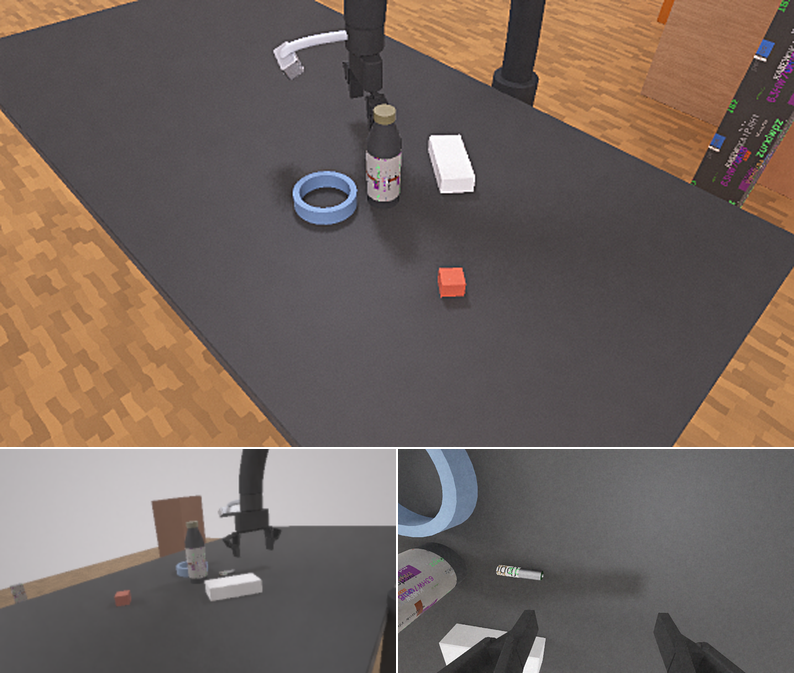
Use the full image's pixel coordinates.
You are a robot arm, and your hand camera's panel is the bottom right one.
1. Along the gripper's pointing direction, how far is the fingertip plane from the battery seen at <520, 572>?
4.1 centimetres
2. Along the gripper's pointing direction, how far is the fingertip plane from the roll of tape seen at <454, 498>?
2.6 centimetres
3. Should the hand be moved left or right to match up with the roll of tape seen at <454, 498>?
left
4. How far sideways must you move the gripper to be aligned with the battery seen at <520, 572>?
left: 7.7 centimetres
